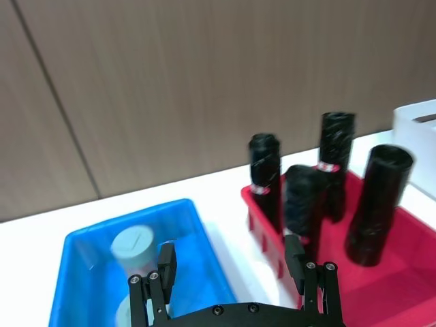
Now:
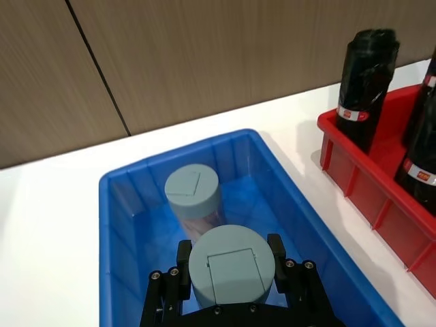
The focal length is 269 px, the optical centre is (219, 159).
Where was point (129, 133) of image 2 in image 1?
[99, 197]
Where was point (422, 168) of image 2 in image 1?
[289, 231]
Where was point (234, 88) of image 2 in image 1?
[189, 161]
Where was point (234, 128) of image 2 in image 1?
[187, 194]
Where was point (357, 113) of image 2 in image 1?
[262, 188]
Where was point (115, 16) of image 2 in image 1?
[94, 110]
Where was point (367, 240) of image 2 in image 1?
[273, 287]
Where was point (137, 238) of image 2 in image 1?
[91, 287]
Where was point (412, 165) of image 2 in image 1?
[285, 229]
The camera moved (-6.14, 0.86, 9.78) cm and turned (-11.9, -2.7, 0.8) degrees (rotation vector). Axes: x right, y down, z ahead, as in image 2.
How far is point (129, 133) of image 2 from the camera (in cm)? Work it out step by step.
In image 1: (99, 197)
Lens distortion: small
Without the rotation = (99, 197) rotated by (11.9, 2.7, -0.8) degrees = (115, 142)
Shift in x = 115 − 129 = -14 px
Pixels from centre = 115 − 219 = -104 px
Depth = (focal length × move right − pixels from centre × move ahead) / shift = (269 × (-6.14) − (-104) × 9.78) / (-14) = (-1651.66 − (-1017.12)) / (-14) = -634.54 / (-14) = 45.3 cm
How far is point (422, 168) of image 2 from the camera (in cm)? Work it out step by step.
In image 1: (289, 231)
Lens distortion: small
Without the rotation = (289, 231) rotated by (11.9, 2.7, -0.8) degrees = (301, 173)
Shift in x = 301 − 422 = -121 px
Pixels from centre = 301 − 219 = 82 px
Depth = (focal length × move right − pixels from centre × move ahead) / shift = (269 × (-6.14) − 82 × 9.78) / (-121) = (-1651.66 − 801.96) / (-121) = -2453.62 / (-121) = 20.3 cm
